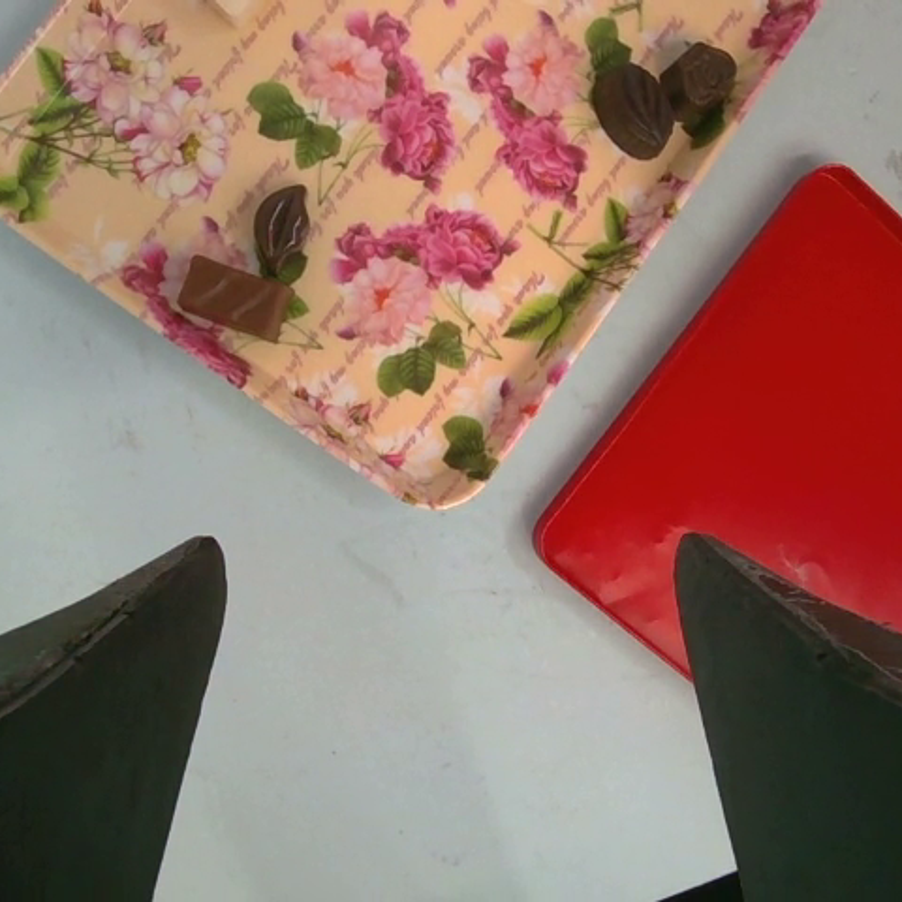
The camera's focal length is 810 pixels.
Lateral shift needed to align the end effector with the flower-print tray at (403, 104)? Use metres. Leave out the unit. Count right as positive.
-0.02
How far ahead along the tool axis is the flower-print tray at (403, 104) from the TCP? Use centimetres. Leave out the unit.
21
